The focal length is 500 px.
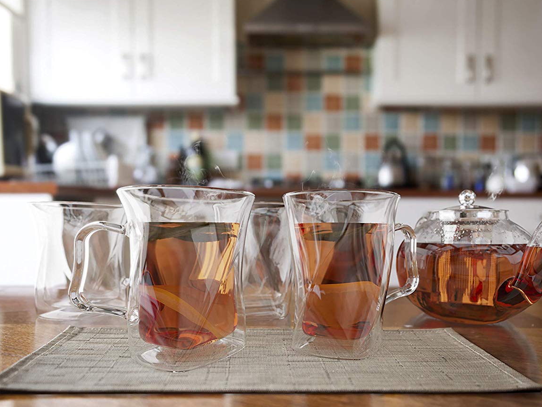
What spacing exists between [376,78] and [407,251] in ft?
7.74

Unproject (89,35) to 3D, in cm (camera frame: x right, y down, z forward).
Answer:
(-91, -84, 251)

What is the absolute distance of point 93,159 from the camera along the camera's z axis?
8.47ft

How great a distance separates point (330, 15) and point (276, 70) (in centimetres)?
47

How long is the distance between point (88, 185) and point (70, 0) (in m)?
0.93

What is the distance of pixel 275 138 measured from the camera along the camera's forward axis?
2912mm

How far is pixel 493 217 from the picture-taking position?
60cm

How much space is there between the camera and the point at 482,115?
297 cm

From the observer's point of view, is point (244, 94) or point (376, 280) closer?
point (376, 280)

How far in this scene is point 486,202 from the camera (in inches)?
90.2

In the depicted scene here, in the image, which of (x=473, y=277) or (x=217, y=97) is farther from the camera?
(x=217, y=97)

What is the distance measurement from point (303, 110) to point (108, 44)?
1117 mm

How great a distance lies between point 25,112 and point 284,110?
139 centimetres

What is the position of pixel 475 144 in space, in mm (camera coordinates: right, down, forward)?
(1180, -336, 2971)

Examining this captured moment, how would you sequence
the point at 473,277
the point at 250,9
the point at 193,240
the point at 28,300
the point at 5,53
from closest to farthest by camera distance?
the point at 193,240
the point at 473,277
the point at 28,300
the point at 5,53
the point at 250,9

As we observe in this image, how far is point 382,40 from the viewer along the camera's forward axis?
2.64m

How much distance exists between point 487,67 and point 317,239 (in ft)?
8.35

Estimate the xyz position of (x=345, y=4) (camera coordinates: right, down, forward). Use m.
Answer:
(0.39, -1.05, 2.71)

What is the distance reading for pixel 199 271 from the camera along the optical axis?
41cm

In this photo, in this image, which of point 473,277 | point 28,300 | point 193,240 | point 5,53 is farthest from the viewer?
point 5,53

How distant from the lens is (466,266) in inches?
22.2

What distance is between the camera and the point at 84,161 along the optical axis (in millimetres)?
2567

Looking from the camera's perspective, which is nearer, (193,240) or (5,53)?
(193,240)
